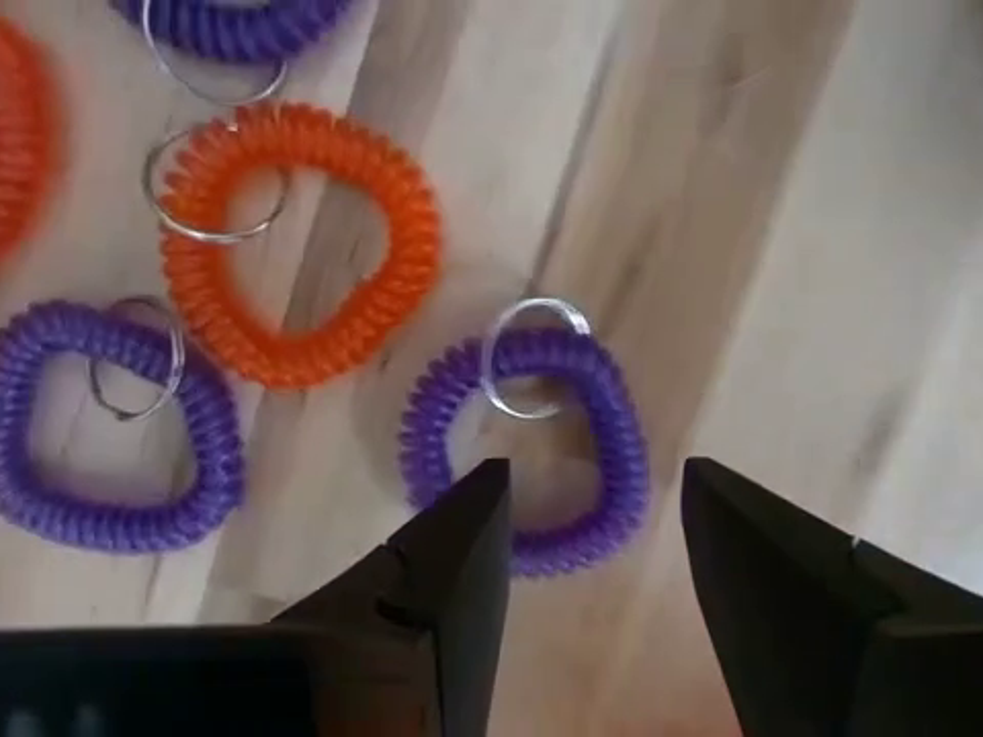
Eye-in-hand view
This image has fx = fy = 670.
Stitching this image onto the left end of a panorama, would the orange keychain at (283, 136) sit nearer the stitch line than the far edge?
No.
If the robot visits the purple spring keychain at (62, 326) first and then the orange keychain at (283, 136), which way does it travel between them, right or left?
Right.
